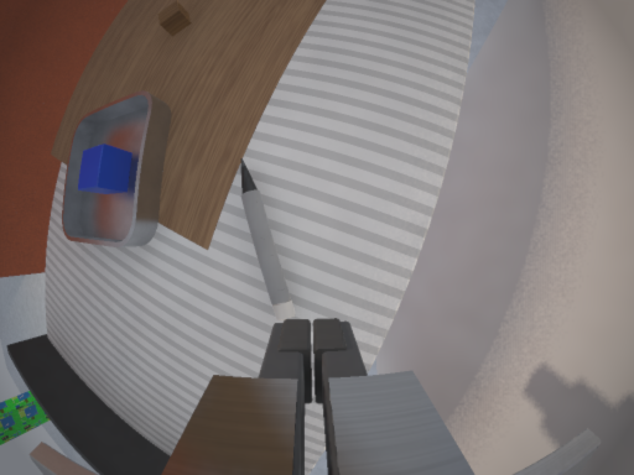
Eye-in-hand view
<question>The tray at [118, 207] is how far from the camera?
Options: 251 mm | 115 mm</question>
<answer>251 mm</answer>
<question>Which one's further back, the cube at [104, 170] or the point at [606, 256]?
Options: the cube at [104, 170] | the point at [606, 256]</question>
<answer>the cube at [104, 170]</answer>
<question>I'm wondering how far the marker at [265, 248] is from the cube at [104, 170].
Options: 56 mm | 196 mm | 104 mm</question>
<answer>196 mm</answer>
<question>Which is nearer in depth, the point at [93, 419] or the point at [478, 186]?
Options: the point at [478, 186] | the point at [93, 419]</question>
<answer>the point at [93, 419]</answer>
<question>How much extra depth does the point at [573, 88] have over the point at [586, 256]?
Options: 19 mm | 32 mm | 51 mm</question>
<answer>32 mm</answer>
<question>how far away is the marker at [265, 248] from the camera in this shot
Options: 124 mm | 204 mm</question>
<answer>204 mm</answer>
<question>How far does the camera sit from the point at [452, 360]?
Options: 539 mm | 823 mm | 1257 mm | 353 mm</question>
<answer>353 mm</answer>
<question>Camera distance of the point at [587, 212]?
Options: 98 mm | 36 mm | 161 mm | 60 mm</question>
<answer>161 mm</answer>
